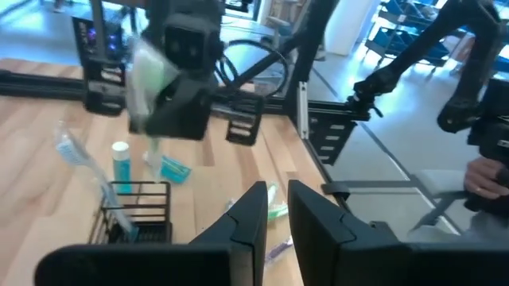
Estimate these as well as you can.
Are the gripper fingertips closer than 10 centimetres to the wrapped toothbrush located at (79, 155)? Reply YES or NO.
NO
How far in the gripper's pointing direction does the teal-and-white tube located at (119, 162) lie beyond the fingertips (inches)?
9.9
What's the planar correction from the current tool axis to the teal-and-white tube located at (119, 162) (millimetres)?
left: 214 / down: 98
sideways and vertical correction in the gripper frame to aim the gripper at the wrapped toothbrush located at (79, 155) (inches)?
left: 6.7 / down: 1.3
